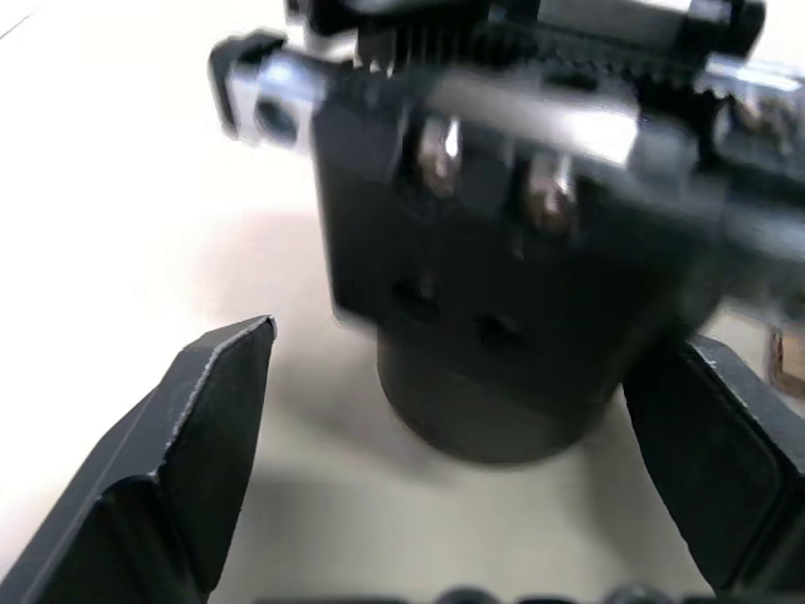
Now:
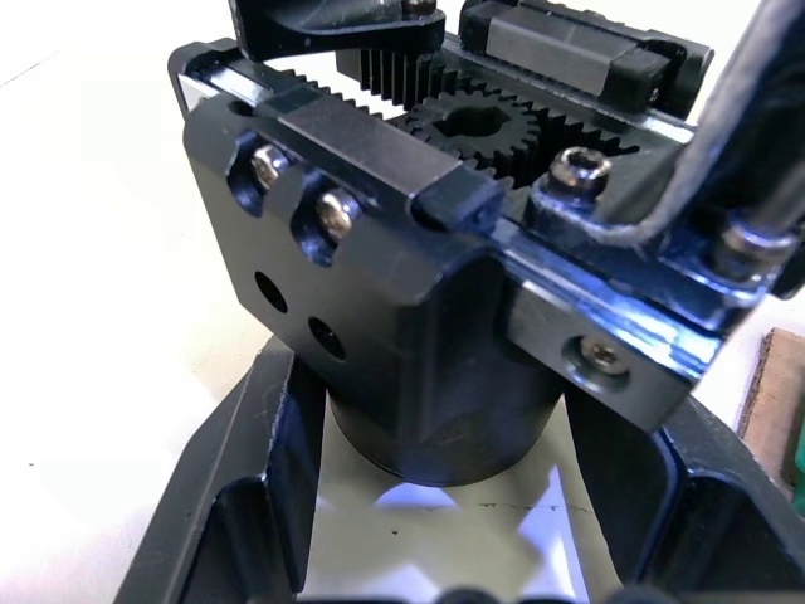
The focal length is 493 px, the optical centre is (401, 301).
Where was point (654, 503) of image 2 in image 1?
on the gripper
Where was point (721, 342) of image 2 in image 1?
out of view
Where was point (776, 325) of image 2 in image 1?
out of view
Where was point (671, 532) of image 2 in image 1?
on the gripper
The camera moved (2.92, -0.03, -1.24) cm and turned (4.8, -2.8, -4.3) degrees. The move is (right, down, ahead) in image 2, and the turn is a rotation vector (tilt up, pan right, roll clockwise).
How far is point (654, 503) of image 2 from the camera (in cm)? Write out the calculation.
Same point in image 1: it moves with the camera, so can't triangulate
Estimated depth ~ 6.3 cm
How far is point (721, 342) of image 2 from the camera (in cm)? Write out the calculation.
Same point in image 1: out of view, so can't triangulate
Estimated depth ~ 4.7 cm
